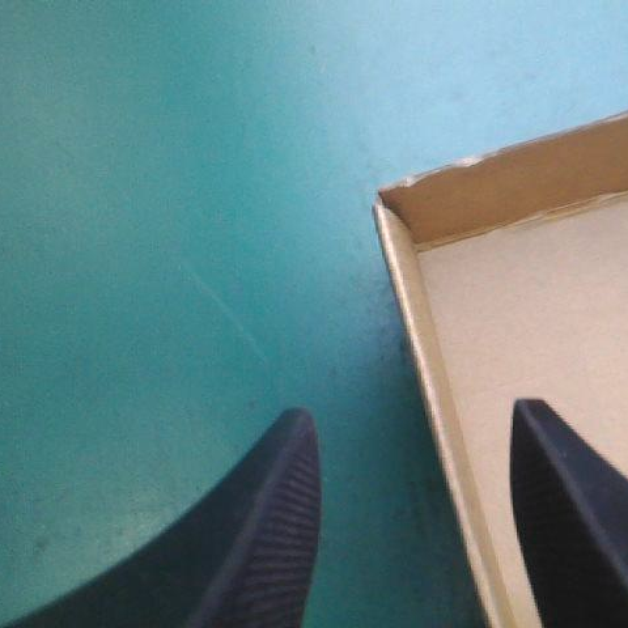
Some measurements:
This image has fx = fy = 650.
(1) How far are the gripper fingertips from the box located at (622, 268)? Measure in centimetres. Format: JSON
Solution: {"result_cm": 19.9}
